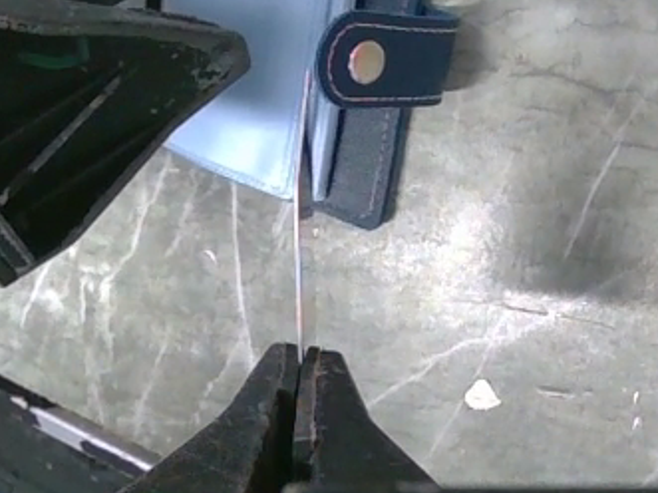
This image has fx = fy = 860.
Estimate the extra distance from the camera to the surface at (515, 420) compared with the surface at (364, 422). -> approx. 13.3 centimeters
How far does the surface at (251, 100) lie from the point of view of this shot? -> approx. 24.6 centimeters
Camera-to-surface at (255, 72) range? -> approx. 24.2 centimeters
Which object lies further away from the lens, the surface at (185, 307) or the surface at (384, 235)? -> the surface at (185, 307)
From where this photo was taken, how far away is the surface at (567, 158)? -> approx. 21.1 centimeters
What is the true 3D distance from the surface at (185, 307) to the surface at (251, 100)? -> approx. 9.2 centimeters
